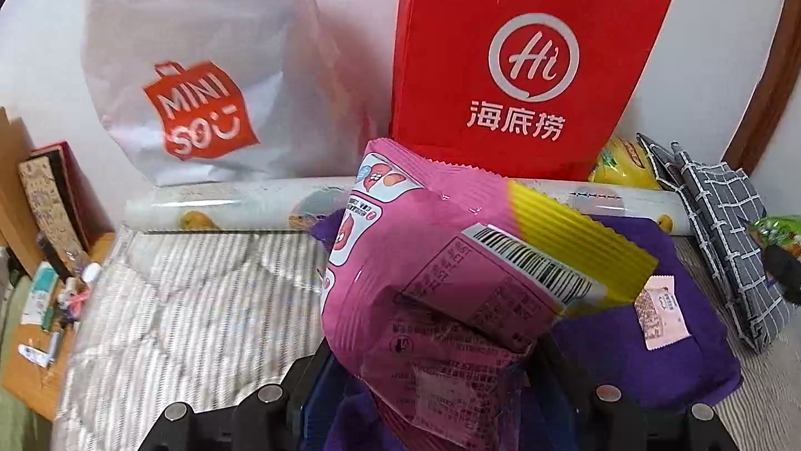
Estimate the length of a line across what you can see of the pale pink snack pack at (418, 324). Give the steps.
Actual size ~ 5.5 cm
Edge pixels: (321, 300), (529, 351)
Apparent size = sqrt((529 - 321)**2 + (351 - 300)**2) = 214 px
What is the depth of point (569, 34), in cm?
23.7
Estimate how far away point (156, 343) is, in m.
0.181
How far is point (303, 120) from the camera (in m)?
0.245
